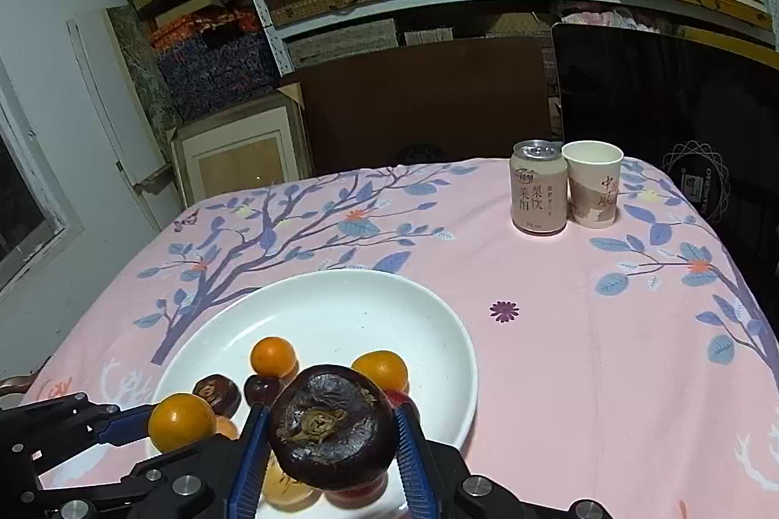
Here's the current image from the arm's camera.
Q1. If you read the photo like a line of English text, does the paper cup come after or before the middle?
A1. After.

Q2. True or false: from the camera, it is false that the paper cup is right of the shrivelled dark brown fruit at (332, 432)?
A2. False.

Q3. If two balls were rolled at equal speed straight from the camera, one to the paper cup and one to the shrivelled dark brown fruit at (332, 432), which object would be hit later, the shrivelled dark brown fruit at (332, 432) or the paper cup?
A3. The paper cup.

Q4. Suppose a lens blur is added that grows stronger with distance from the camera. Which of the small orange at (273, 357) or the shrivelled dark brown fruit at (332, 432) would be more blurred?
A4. The small orange.

